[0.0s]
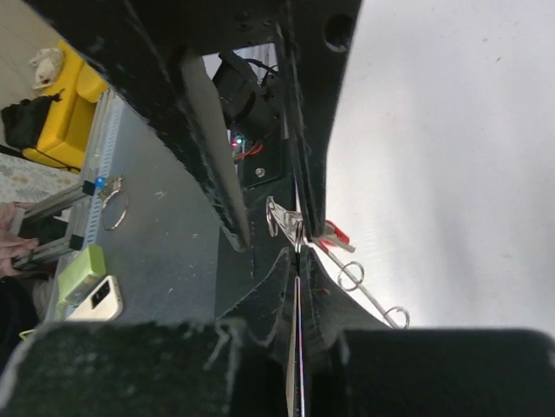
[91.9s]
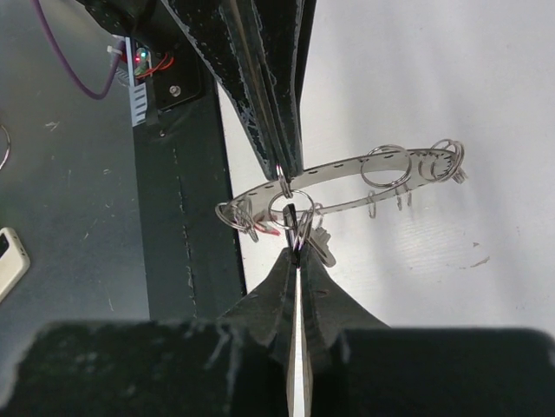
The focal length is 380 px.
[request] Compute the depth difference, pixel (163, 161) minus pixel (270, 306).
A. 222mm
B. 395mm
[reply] B. 395mm
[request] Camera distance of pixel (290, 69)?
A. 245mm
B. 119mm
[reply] B. 119mm
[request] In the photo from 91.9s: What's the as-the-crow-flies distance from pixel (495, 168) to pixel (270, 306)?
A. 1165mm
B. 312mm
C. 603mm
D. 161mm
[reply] B. 312mm
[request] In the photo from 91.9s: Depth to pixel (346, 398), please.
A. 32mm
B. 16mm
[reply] A. 32mm
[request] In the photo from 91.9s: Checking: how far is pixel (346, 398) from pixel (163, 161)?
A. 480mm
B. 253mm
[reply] A. 480mm
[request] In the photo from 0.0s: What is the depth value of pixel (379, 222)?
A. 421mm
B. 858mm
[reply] A. 421mm
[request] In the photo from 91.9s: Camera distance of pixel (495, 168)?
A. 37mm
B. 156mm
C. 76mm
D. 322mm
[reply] D. 322mm
